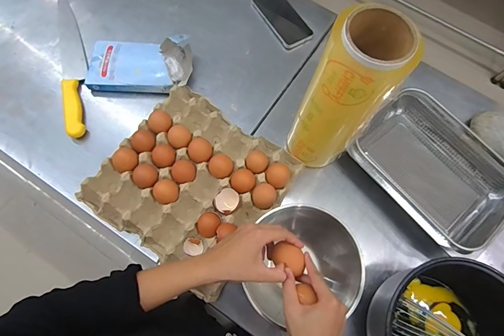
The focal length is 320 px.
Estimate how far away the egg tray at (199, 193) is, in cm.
60.1
